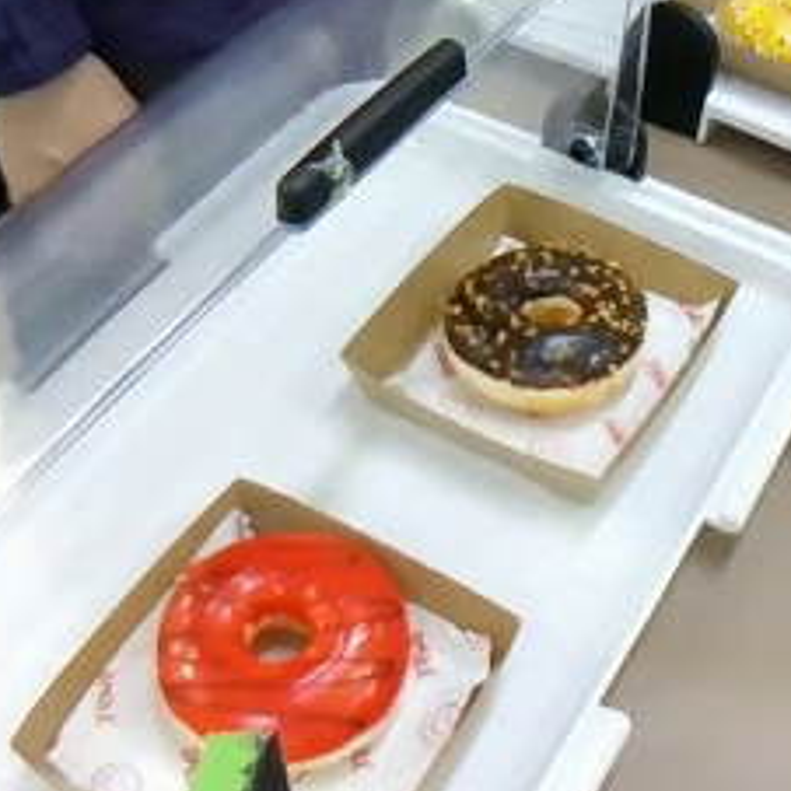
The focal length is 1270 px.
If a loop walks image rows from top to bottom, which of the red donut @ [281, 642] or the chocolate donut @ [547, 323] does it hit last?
the red donut

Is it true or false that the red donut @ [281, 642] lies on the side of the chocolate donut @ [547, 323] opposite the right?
true

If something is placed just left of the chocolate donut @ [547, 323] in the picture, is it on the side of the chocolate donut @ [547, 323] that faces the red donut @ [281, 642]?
yes

